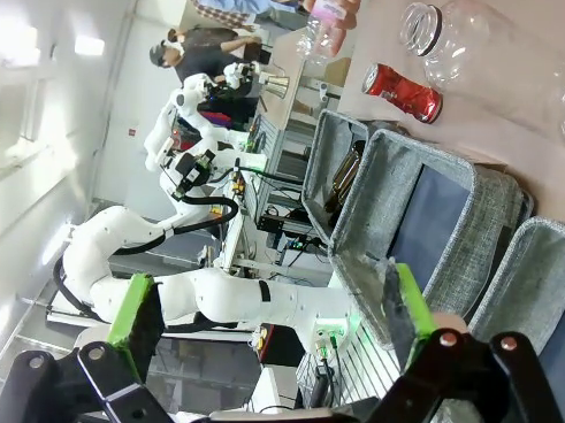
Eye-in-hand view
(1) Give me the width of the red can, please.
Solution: about 5.1 centimetres
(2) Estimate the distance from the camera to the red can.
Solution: about 60.6 centimetres
